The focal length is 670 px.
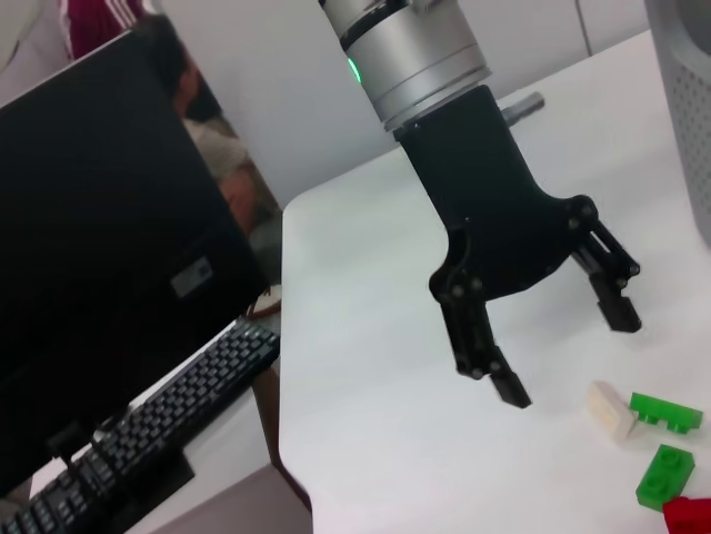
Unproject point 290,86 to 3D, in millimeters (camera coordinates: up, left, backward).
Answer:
(204, 79, -745)

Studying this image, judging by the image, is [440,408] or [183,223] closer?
[440,408]

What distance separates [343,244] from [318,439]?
9.04 inches

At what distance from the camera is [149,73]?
2.221 ft

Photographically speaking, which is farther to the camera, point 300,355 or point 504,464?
point 300,355

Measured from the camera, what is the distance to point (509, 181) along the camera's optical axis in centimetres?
32.5

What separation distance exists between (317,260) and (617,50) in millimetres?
374

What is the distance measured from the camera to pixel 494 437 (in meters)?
0.392

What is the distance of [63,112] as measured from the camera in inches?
25.16

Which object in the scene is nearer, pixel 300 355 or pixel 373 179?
pixel 300 355

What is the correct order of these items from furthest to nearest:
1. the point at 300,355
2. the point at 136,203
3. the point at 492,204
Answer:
the point at 136,203 → the point at 300,355 → the point at 492,204

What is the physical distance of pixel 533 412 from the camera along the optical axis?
393mm

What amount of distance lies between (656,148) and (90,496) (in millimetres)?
697

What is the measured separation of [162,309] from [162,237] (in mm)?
88

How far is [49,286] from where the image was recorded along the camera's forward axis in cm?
68.9

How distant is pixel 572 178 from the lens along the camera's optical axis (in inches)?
21.74

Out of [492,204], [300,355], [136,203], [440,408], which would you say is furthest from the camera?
[136,203]

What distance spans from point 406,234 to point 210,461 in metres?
0.388

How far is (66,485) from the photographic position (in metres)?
0.827

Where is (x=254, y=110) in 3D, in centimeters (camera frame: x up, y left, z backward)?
(18.1, 12.1, -76.4)

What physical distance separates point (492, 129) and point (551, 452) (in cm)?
17.7

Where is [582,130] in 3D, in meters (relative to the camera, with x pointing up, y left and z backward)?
(0.124, -0.196, -0.602)

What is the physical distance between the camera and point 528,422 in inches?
15.34
